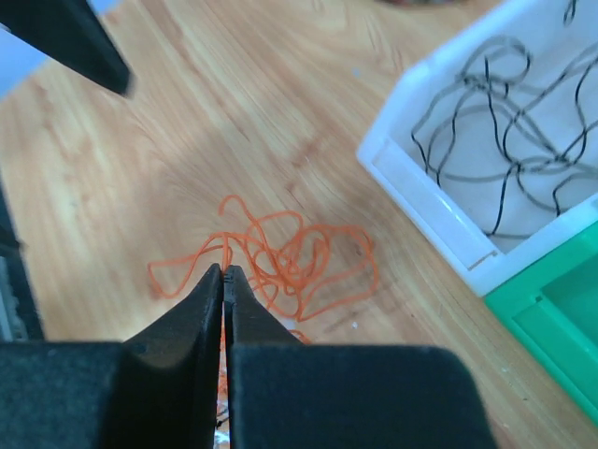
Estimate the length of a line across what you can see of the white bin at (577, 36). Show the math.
Real size: about 12.1 cm
Edge pixels: (465, 31), (597, 218)
Size in pixels = sqrt((597 - 465)^2 + (218 - 31)^2) = 229 px
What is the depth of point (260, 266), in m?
0.313
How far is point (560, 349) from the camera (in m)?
0.199
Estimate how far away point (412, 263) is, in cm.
27.4
